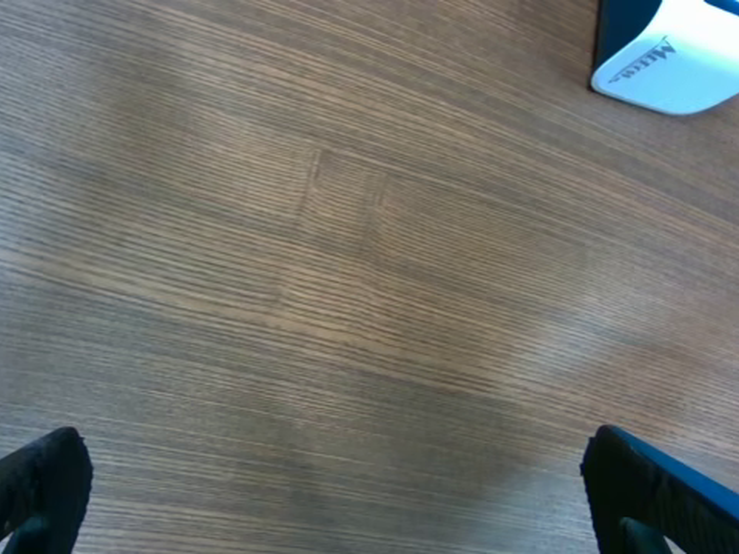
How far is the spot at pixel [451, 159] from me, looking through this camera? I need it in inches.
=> 11.0 inches
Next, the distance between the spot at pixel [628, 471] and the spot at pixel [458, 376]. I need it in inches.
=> 7.5 inches
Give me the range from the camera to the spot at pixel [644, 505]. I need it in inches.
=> 3.2 inches
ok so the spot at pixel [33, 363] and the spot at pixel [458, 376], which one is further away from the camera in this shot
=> the spot at pixel [458, 376]
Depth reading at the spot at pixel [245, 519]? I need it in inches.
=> 9.2 inches
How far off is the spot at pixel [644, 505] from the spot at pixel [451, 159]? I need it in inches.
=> 8.8 inches
